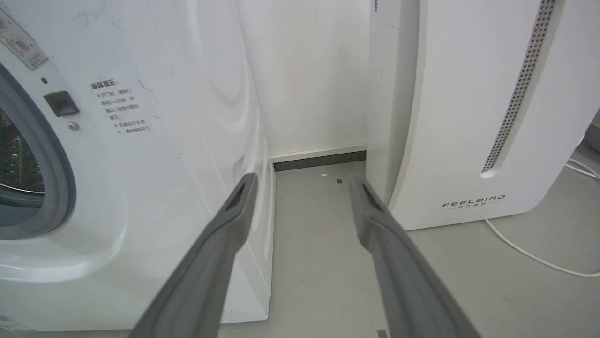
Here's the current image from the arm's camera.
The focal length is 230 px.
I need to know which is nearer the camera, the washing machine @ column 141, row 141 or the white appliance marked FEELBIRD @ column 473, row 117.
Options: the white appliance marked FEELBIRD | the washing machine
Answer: the washing machine
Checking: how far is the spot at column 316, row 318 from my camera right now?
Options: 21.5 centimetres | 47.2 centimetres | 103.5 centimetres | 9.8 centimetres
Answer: 47.2 centimetres
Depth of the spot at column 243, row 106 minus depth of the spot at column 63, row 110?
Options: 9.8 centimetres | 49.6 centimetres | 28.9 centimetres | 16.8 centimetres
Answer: 28.9 centimetres
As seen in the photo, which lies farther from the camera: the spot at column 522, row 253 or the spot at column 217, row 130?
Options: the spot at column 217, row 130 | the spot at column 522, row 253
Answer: the spot at column 522, row 253
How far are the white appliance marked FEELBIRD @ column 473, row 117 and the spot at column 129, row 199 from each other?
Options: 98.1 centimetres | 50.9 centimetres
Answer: 50.9 centimetres
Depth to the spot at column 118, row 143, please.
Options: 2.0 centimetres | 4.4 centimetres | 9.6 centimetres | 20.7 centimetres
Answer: 20.7 centimetres
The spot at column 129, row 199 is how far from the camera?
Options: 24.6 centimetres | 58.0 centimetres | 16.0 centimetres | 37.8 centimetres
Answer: 24.6 centimetres
